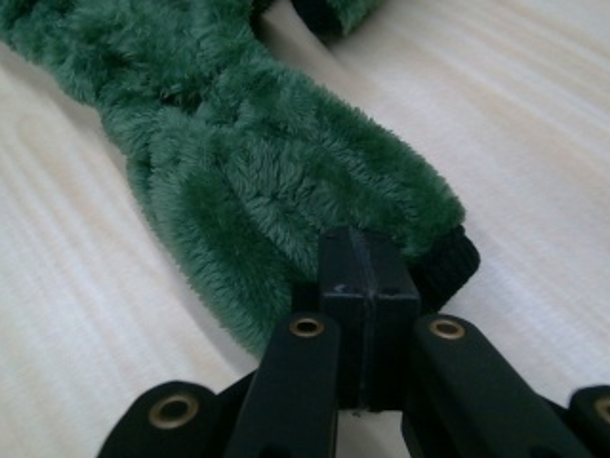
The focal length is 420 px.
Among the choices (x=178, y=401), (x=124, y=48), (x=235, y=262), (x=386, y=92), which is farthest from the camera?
(x=386, y=92)

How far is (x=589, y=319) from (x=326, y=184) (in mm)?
80

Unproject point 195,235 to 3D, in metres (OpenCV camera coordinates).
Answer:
(-0.024, 0.001, 0.090)

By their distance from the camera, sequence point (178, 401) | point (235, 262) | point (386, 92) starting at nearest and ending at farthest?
point (178, 401) → point (235, 262) → point (386, 92)

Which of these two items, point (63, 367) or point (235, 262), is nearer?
point (235, 262)

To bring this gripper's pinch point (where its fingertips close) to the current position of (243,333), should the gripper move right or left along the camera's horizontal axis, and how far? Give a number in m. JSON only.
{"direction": "left", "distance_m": 0.023}

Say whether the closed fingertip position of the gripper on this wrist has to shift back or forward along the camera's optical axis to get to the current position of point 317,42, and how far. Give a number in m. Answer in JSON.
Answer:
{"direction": "forward", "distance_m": 0.034}

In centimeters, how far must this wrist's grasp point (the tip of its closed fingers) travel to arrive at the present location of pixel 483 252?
4.0

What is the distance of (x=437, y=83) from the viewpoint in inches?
5.36

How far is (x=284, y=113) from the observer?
9.3 cm

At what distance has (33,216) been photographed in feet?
0.435

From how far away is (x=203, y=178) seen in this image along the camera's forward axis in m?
0.094

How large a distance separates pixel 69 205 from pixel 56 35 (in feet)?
0.168

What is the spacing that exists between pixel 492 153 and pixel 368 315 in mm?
81

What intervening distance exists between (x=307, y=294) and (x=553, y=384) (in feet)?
0.230

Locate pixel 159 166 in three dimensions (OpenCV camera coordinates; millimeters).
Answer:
(-34, -15, 98)

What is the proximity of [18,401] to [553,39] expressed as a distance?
0.199m

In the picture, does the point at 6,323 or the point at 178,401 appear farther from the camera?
the point at 6,323

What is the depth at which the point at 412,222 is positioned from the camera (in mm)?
87

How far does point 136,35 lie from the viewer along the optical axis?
11.8 centimetres

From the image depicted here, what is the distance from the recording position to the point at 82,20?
0.128 meters

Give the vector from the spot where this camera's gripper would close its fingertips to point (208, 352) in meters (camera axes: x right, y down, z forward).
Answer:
(-0.036, 0.027, 0.001)

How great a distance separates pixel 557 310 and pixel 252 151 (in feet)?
0.294

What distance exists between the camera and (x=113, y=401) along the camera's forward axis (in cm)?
11.1

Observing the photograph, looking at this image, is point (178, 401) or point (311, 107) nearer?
point (178, 401)

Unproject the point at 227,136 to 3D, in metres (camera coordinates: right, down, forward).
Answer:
(-0.018, -0.021, 0.095)

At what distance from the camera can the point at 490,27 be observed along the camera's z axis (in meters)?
0.142
